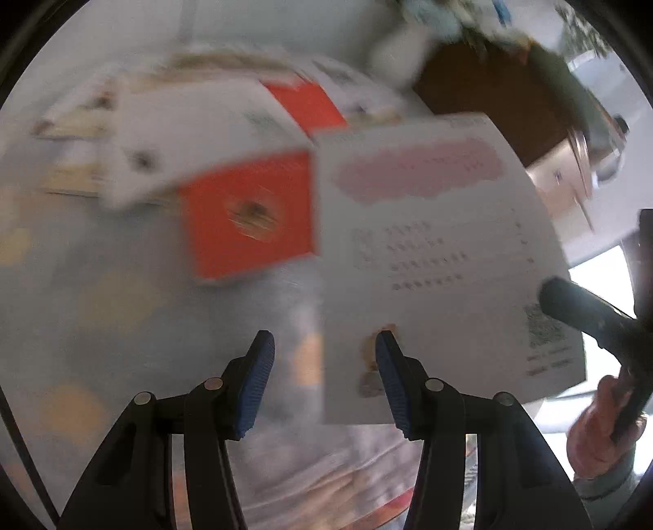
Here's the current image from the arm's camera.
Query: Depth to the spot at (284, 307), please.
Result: Around 15.7 centimeters.
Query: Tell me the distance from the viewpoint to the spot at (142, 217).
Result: Around 13.8 centimeters.
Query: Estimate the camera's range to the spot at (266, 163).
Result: Around 16.9 centimeters.
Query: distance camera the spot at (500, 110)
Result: Around 30.0 centimeters.
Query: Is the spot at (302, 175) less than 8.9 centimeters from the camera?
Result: Nope.
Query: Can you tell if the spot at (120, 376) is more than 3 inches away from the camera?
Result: Yep.
